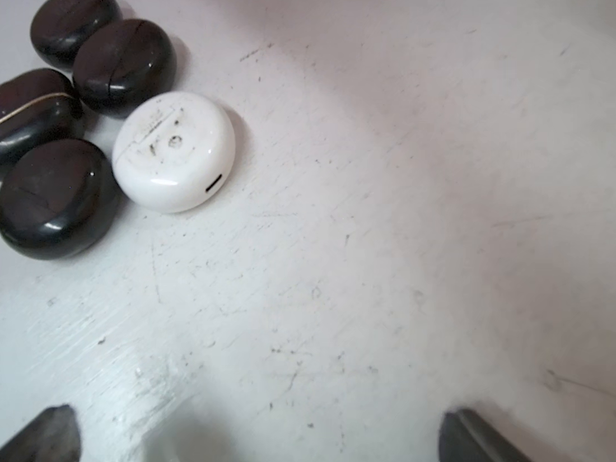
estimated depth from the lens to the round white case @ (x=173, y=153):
13.8 cm
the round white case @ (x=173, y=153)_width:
4.8 cm
